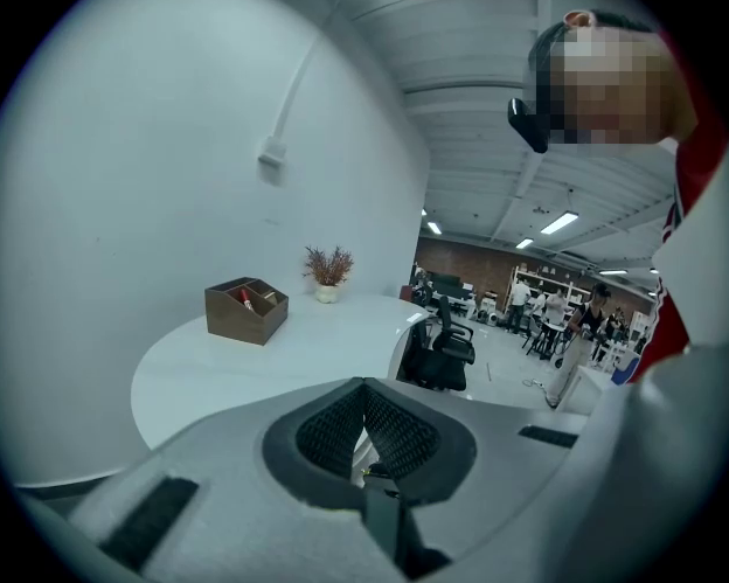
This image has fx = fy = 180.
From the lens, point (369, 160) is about 101.9 cm away.
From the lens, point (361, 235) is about 116.6 cm away.
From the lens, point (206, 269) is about 46.2 cm away.
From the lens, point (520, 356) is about 271.9 cm away.
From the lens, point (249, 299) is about 43.8 cm away.
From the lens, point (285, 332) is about 47.2 cm away.
